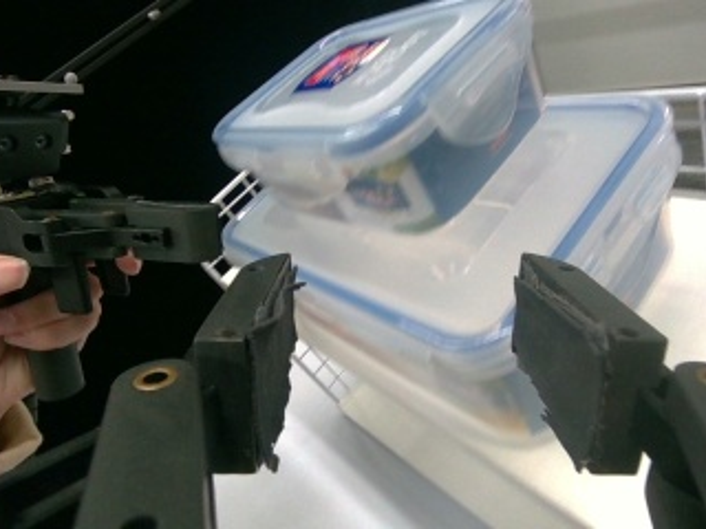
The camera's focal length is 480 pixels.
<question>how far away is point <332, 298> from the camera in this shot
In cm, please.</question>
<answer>18.4 centimeters</answer>
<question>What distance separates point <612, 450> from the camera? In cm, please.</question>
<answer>7.3 centimeters</answer>
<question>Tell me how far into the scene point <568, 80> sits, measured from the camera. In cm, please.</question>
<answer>176.6 centimeters</answer>
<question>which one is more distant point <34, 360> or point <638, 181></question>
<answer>point <34, 360></answer>
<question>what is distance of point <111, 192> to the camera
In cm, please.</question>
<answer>25.1 centimeters</answer>
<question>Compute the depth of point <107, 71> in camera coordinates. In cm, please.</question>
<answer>104.2 centimeters</answer>
